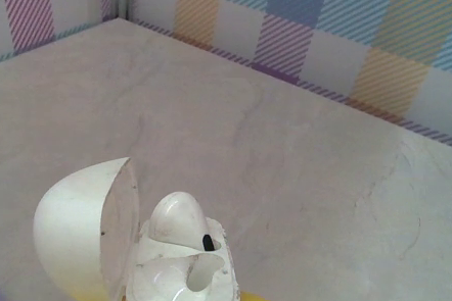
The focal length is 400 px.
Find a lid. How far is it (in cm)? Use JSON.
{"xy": [86, 219], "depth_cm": 6.5}
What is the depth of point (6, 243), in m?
0.353
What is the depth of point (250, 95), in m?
0.598
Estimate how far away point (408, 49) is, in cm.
57.4
